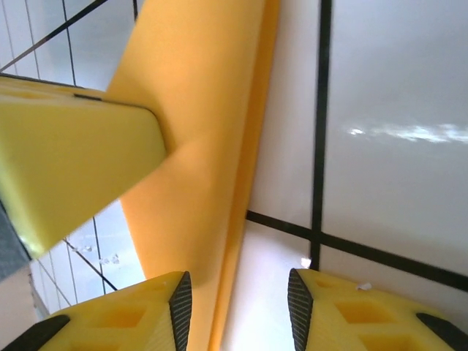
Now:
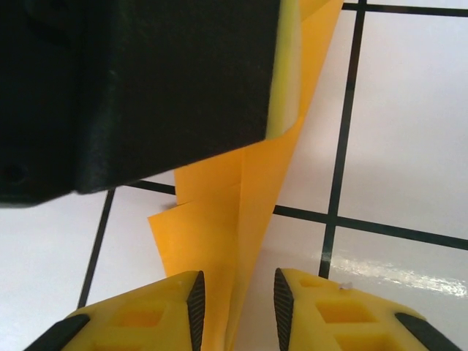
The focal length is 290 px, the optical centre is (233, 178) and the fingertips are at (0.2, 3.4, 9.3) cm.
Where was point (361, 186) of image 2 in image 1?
[350, 182]
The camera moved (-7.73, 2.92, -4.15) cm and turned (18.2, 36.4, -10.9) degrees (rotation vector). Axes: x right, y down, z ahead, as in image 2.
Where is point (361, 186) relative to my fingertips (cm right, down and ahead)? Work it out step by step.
In image 1: (350, 182)
Lens distortion: small
Without the rotation = (350, 182) rotated by (-18.2, -36.4, 10.9) degrees = (147, 283)
Shift in x = 147 - 361 = -214 px
Pixels from centre = 147 - 233 = -86 px
Depth = (focal length × move right - pixels from centre × move ahead) / shift = (290 × (-7.73) - (-86) × (-4.15)) / (-214) = (-2241.7 - 356.9) / (-214) = -2598.6 / (-214) = 12.1 cm
Right of the camera = (x - centre x) × depth / focal length = (361 - 233) × 12.1 / 290 = 5.3 cm
Down from the camera = (y - centre y) × depth / focal length = (186 - 178) × 12.1 / 290 = 0.3 cm
Offset = (right, down, depth) - fingertips = (5.3, 0.3, 12.1) - (0.2, 3.4, 9.3) = (5.1, -3.1, 2.8) cm
Between the fingers? no
